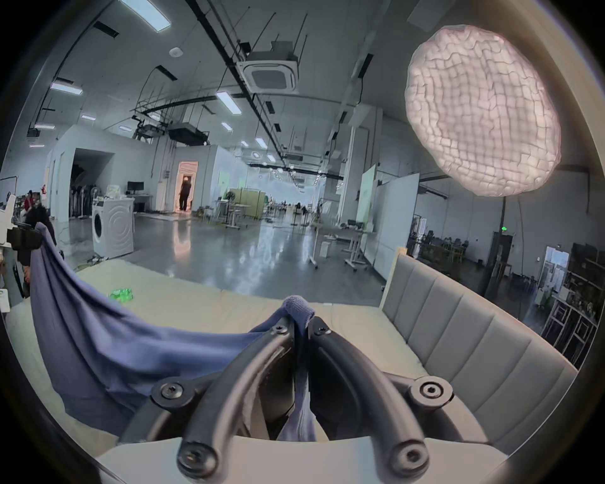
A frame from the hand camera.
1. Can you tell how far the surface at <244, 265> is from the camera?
2.66 m
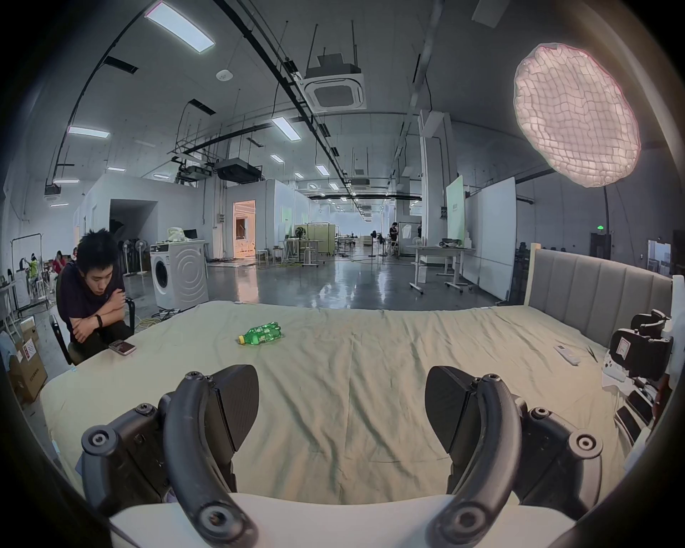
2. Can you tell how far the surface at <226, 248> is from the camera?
6.77 m
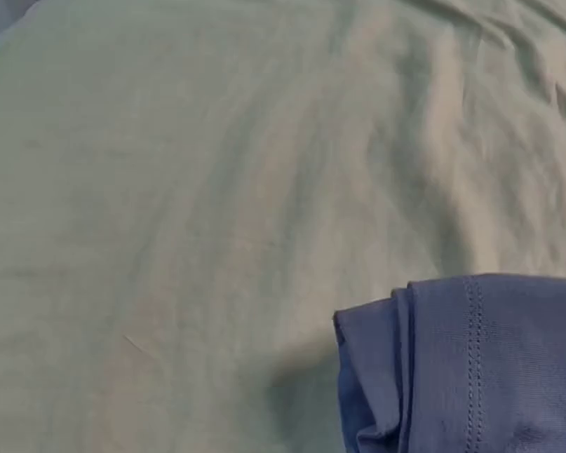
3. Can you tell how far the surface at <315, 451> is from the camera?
0.12 m
